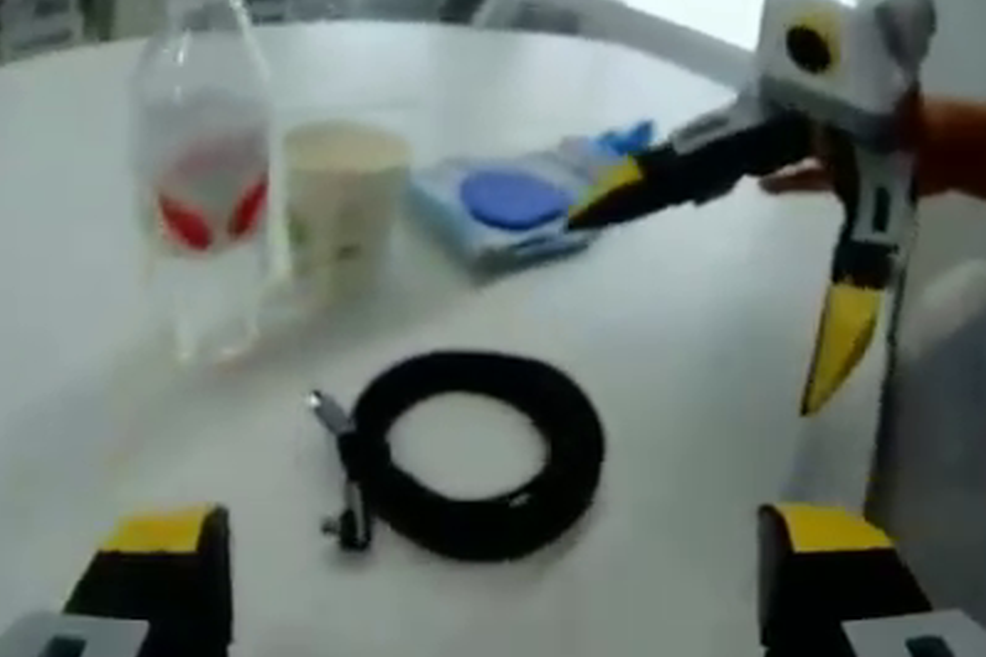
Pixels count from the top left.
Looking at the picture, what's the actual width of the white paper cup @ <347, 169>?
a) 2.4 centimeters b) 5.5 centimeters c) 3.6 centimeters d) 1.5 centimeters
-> b) 5.5 centimeters
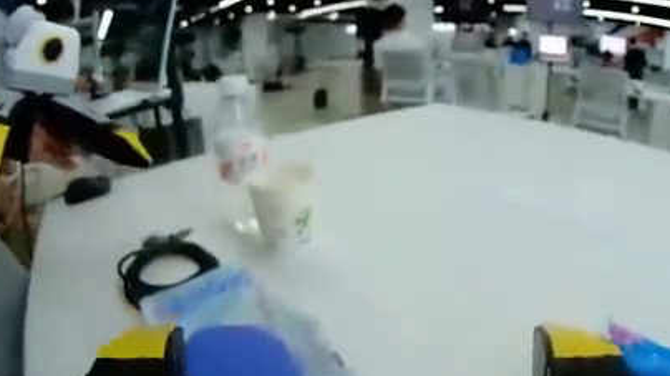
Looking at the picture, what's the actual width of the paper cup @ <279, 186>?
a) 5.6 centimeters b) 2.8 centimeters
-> a) 5.6 centimeters
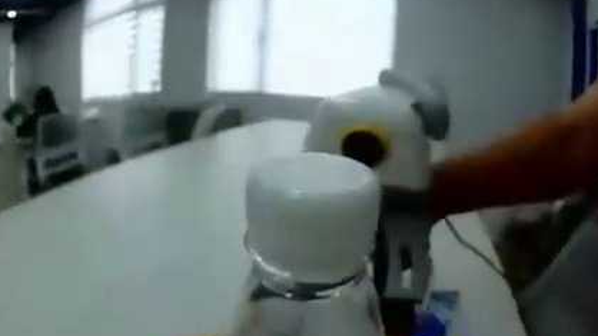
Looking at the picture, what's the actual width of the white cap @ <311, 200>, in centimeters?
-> 3.1 centimeters
